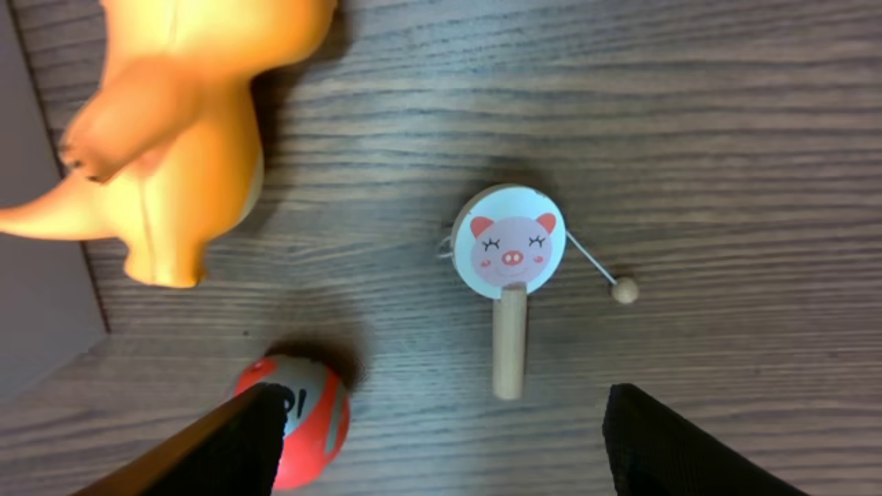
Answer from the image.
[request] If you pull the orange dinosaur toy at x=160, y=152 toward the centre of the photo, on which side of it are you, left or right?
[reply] Right.
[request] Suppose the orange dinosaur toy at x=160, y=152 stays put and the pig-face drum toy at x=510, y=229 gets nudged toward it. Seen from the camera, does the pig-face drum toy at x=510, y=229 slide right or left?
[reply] Left.
